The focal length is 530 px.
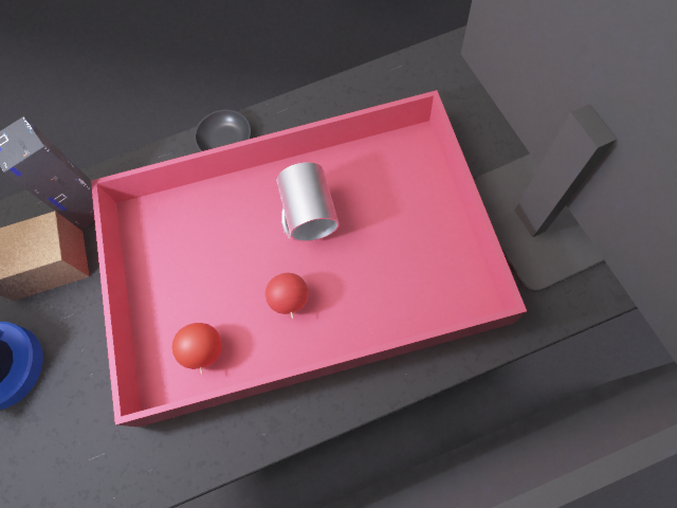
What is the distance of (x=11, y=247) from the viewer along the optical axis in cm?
82.8

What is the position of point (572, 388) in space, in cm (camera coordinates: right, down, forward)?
(69.5, 40.0, 155.9)

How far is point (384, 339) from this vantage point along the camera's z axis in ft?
2.694

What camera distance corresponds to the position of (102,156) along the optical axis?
196.0 centimetres

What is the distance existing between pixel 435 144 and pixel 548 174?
255mm

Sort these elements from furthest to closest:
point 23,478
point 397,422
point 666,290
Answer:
point 397,422 → point 23,478 → point 666,290

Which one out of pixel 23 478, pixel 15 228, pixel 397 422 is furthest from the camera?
pixel 397 422

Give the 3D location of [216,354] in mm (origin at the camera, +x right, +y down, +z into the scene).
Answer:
(-183, 150, 786)

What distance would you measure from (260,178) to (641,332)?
1.309 meters

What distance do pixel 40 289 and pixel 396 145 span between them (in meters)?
0.657

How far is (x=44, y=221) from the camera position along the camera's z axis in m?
0.840

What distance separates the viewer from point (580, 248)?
84.5cm

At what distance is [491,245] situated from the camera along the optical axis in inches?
31.44

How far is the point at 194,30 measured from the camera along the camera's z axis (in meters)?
2.147

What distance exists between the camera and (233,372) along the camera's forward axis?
81.9cm

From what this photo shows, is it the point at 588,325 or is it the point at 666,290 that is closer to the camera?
the point at 666,290

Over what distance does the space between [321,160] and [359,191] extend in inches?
3.66

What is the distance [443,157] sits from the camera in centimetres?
92.8

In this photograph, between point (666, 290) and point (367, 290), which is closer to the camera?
point (666, 290)

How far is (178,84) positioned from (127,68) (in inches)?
9.23

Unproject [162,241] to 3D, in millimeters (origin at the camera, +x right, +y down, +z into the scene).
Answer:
(-304, -21, 906)

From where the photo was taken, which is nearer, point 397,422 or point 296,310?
point 296,310

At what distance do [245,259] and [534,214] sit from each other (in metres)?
0.471
